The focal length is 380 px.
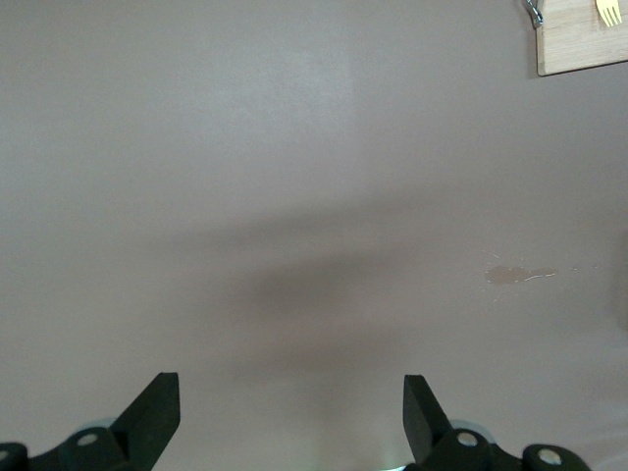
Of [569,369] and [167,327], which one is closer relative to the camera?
[167,327]

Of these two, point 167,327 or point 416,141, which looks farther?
point 167,327

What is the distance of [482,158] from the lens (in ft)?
1.75

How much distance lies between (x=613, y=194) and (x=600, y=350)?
10.30 inches

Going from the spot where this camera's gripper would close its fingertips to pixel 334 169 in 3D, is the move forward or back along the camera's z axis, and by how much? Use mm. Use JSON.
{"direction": "forward", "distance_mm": 363}

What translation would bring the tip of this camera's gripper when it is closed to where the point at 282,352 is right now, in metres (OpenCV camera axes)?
(-0.044, 0.115, 0.430)

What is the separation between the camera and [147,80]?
1.593 ft

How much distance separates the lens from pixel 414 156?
1.735 ft

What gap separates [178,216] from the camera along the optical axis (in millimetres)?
532

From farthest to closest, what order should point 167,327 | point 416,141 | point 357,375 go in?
point 357,375 → point 167,327 → point 416,141

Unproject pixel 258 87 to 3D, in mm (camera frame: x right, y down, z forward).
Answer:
(-76, -199, 495)

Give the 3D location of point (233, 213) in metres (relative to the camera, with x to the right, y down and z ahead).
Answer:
(-0.118, -0.037, 0.535)

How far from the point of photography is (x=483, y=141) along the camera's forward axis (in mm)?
529

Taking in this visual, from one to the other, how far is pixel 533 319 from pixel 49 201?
74.1 centimetres

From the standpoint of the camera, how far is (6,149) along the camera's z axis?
19.56 inches

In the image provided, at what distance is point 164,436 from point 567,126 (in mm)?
612

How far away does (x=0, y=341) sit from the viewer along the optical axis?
564 millimetres

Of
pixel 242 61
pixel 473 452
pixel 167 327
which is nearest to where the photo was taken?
pixel 473 452

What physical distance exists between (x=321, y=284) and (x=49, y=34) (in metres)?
0.47

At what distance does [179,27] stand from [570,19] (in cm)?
49.9

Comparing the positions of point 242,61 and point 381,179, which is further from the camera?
point 381,179

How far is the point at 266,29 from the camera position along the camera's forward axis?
0.48 metres

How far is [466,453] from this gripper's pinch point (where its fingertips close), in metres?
0.08

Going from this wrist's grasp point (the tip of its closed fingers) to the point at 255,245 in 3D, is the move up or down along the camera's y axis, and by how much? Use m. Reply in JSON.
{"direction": "up", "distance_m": 0.054}

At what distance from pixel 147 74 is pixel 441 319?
1.783 feet

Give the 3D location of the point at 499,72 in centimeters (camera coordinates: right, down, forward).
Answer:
(24.5, -22.5, 50.6)

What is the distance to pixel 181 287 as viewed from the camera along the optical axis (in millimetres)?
559
